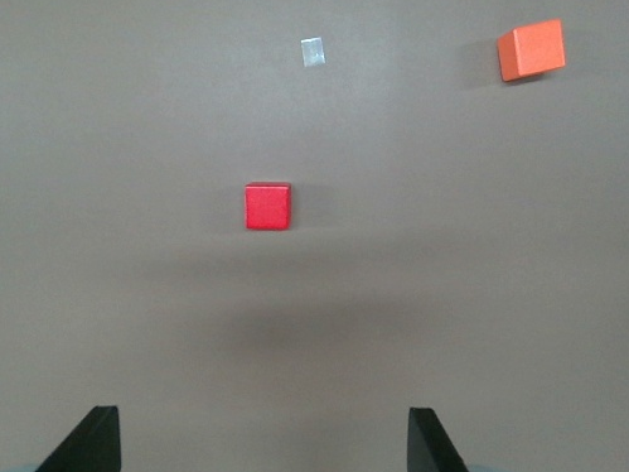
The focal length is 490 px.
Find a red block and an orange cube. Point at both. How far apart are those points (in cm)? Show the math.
Red block: pixel (269, 200), depth ≈ 54.4 cm
Orange cube: pixel (532, 48), depth ≈ 51.2 cm
Offset in the image plane ≈ 32.1 cm
Depth offset = 54.4 − 51.2 = 3.2 cm
Total distance = √(offset in the image plane² + depth offset²) = √(32.1² + 3.2²) = 32.3 cm
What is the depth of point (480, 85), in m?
0.565
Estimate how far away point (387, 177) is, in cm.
58.6
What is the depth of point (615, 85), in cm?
56.0
